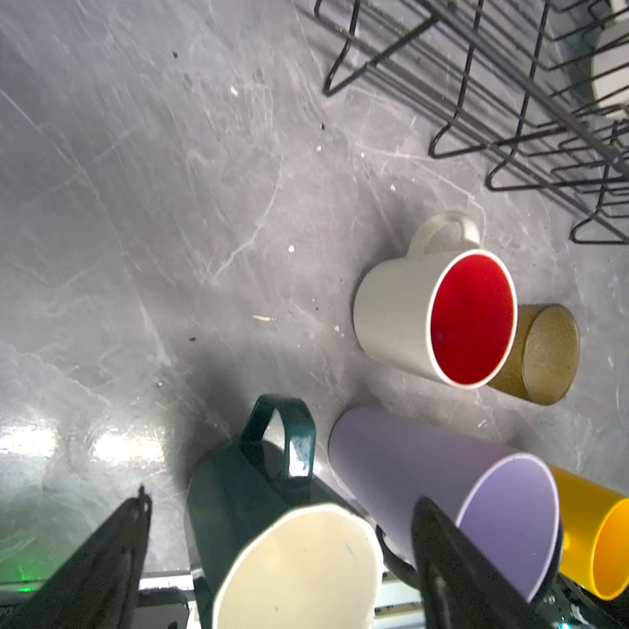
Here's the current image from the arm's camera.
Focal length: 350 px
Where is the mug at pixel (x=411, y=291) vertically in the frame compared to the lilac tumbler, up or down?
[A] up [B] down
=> [A]
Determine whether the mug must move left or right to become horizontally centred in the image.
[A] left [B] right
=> [A]
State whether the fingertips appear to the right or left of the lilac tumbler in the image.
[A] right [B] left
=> [B]
